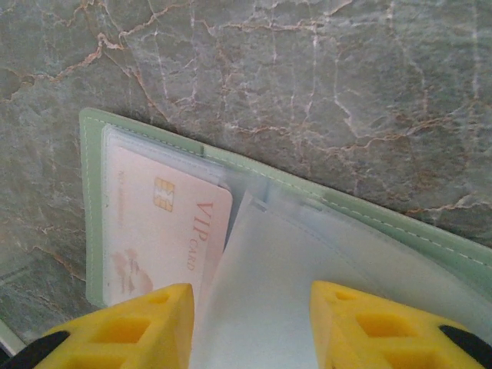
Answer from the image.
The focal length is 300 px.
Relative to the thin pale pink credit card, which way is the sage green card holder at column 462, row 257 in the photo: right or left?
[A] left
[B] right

[B]

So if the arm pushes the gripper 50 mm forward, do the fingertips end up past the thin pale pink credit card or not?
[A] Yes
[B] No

[A]

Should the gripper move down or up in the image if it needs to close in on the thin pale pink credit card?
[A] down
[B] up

[B]

